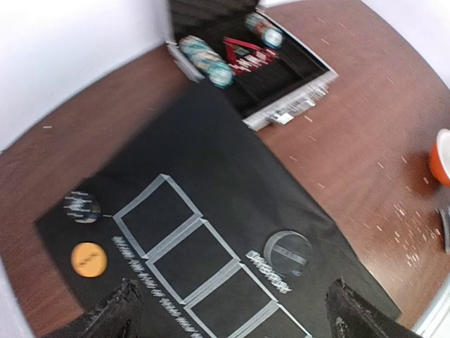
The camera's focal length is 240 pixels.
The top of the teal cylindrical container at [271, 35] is 44mm above the table.
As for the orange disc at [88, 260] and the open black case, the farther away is the open black case.
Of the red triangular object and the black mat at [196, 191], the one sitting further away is the red triangular object.
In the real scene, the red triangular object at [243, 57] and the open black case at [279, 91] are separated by 89mm, point to point.
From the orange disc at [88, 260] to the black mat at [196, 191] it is 184mm.
